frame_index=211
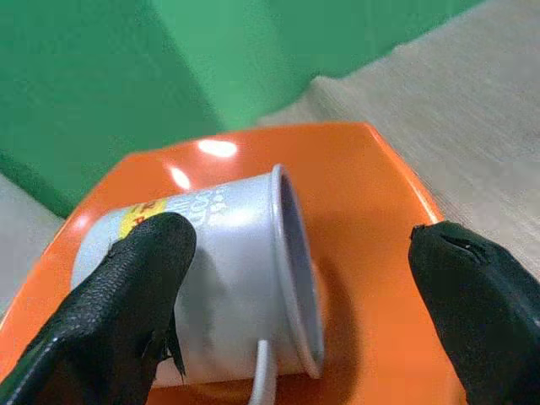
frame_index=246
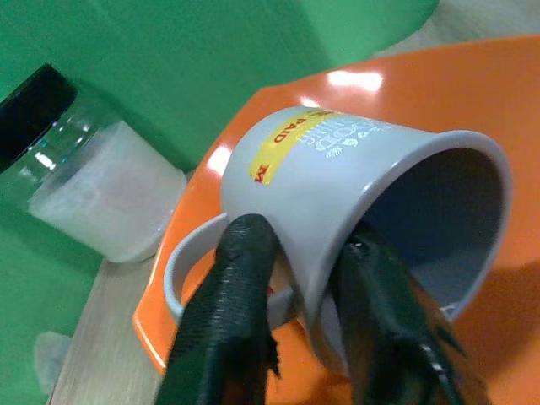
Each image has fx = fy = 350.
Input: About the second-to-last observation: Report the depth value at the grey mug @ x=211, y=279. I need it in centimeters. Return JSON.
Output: {"result_cm": 11.2}
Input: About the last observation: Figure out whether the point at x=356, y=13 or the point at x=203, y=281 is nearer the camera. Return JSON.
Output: {"result": "point at x=203, y=281"}
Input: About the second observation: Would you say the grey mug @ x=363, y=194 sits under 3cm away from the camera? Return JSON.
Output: {"result": false}
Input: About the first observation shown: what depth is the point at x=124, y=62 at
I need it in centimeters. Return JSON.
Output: {"result_cm": 26.9}
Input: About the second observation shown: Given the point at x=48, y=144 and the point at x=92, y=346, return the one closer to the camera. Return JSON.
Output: {"result": "point at x=48, y=144"}
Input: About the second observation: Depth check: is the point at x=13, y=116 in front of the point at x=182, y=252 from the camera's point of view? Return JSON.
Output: {"result": false}
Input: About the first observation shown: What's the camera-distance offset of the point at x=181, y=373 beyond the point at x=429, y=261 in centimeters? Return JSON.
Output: {"result_cm": 2.6}
